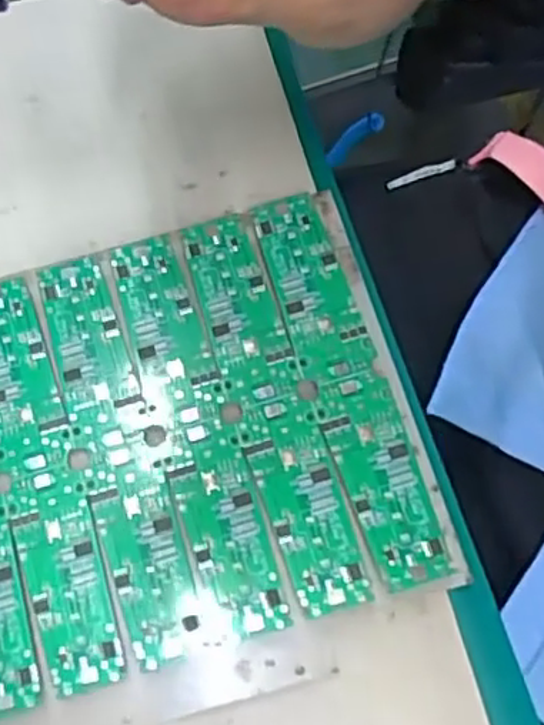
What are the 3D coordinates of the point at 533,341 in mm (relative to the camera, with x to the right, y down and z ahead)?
(154, -14, 501)

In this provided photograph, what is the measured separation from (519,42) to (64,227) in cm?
19.8

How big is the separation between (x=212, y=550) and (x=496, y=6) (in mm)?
235

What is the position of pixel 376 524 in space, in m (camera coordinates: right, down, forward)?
(0.035, 0.056, 0.287)

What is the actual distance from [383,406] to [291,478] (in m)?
0.043

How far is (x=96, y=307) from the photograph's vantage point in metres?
0.299

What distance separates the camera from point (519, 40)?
12.92 inches

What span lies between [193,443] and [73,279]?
0.258 ft

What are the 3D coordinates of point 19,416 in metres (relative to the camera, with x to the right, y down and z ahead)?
(-0.093, 0.020, 0.287)

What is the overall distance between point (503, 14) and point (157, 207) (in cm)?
15.5

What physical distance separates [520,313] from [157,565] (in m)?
0.309

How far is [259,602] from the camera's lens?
0.914 feet

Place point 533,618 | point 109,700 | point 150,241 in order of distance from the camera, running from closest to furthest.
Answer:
point 109,700, point 150,241, point 533,618

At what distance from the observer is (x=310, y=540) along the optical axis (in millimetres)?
284

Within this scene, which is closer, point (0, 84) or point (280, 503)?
point (280, 503)

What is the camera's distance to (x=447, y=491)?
29.9 centimetres

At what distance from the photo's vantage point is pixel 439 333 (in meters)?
0.603

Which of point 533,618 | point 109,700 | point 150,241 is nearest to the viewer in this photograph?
point 109,700

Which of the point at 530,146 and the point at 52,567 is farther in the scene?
the point at 530,146

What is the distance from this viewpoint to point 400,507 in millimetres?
290

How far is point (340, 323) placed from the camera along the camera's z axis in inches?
11.98

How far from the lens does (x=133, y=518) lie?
0.925 ft

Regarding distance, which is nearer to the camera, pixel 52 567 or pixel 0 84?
pixel 52 567
